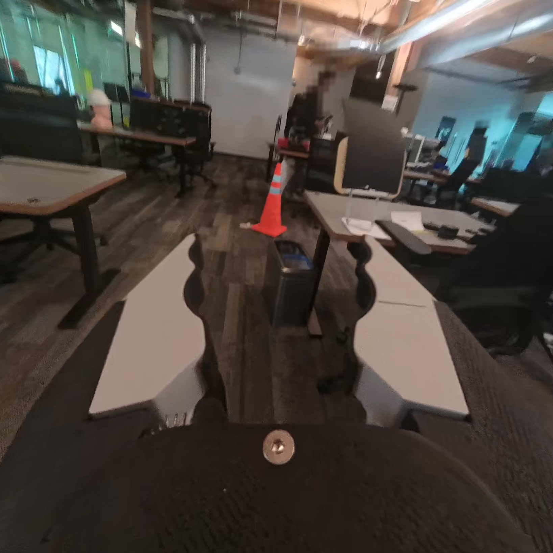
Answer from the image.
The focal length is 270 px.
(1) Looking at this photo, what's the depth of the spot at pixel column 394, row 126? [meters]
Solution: 1.209 m from the camera.
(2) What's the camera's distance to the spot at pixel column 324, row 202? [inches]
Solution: It's about 62.7 in away.
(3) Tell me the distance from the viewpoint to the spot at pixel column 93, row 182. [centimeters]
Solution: It's roughly 132.7 cm from the lens.
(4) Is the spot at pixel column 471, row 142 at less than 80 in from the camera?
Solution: No
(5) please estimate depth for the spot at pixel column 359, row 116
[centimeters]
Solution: It's roughly 116.6 cm from the lens.
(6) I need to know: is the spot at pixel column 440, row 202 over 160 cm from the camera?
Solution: Yes
